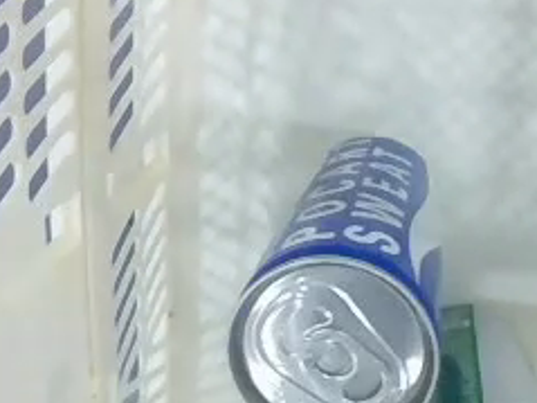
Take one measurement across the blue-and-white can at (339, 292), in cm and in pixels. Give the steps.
Real size ~ 4.5 cm
Opposite edges: (243, 292), (434, 292)
Apparent size = 434 - 243 = 191 px
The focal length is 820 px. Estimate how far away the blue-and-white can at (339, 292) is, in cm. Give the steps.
Distance from the camera = focal length * real size / apparent size = 820 * 4.5 / 191 = 19.3 cm
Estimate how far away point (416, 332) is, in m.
0.19
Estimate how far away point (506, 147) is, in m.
0.30
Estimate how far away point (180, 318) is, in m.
0.34
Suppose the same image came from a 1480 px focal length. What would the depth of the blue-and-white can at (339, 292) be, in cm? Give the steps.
Distance from the camera = focal length * real size / apparent size = 1480 * 4.5 / 191 = 34.9 cm
